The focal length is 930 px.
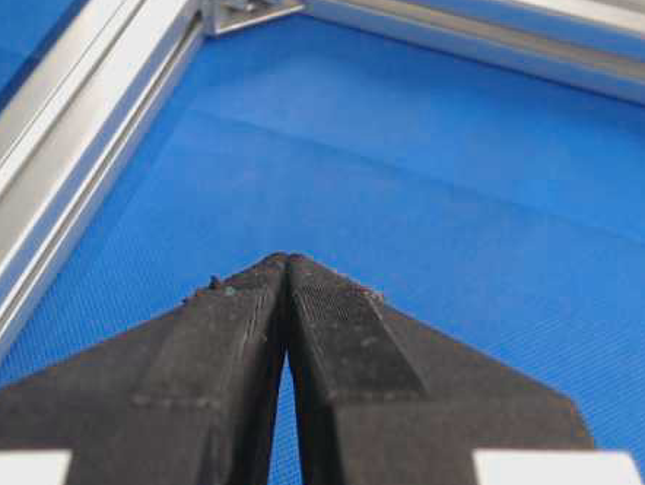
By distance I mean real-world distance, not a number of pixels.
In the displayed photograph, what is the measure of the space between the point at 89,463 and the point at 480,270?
0.737 feet

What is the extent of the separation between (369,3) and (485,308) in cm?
12.6

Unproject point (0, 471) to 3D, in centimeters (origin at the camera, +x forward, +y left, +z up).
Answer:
(6.6, 2.3, -1.7)

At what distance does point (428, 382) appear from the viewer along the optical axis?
0.273 feet

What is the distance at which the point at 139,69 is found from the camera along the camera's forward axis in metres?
0.29

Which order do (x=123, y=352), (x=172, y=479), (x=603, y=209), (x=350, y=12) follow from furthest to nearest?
(x=350, y=12), (x=603, y=209), (x=123, y=352), (x=172, y=479)

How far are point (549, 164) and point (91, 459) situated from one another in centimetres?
26.5

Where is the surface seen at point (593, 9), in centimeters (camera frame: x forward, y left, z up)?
(31.8, -9.1, 7.9)

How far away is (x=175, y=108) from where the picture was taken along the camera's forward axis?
0.31 metres

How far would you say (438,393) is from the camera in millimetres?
79

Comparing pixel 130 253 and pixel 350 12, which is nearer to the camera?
pixel 130 253

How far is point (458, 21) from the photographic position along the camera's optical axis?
33.3 centimetres

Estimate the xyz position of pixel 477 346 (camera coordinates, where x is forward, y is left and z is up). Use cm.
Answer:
(26.5, -4.4, -3.0)

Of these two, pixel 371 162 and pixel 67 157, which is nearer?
pixel 67 157

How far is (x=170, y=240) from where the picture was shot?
0.28m

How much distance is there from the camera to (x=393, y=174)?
0.993 ft

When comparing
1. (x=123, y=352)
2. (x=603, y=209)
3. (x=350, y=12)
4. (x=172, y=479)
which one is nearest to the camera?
(x=172, y=479)

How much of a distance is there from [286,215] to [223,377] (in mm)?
204

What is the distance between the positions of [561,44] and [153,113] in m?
0.14

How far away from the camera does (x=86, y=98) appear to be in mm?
279

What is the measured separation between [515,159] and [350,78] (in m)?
0.06

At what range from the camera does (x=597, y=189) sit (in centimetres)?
30.8
